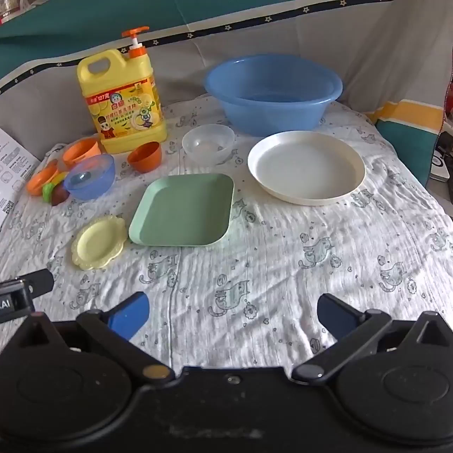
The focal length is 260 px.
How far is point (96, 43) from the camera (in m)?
0.473
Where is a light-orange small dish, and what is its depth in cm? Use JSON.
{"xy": [145, 159], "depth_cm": 41.4}
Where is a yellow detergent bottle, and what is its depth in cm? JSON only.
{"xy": [121, 94], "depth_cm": 41.7}
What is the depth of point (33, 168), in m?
0.622
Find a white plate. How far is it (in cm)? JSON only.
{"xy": [311, 168], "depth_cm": 40.2}
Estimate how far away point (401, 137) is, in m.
0.461
